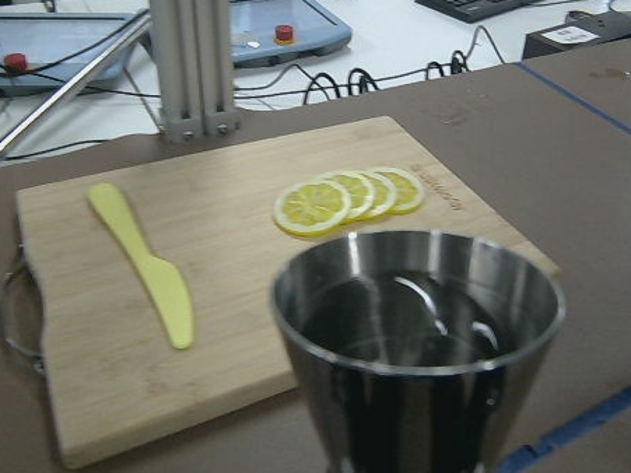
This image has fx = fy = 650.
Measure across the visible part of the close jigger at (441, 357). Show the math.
True size ~ 3.8 cm
Opposite edges: (290, 357), (542, 357)
Size in pixels = 542 - 290 = 252 px
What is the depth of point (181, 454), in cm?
33.8
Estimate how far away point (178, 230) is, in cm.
46.3
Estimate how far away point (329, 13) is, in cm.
109.0
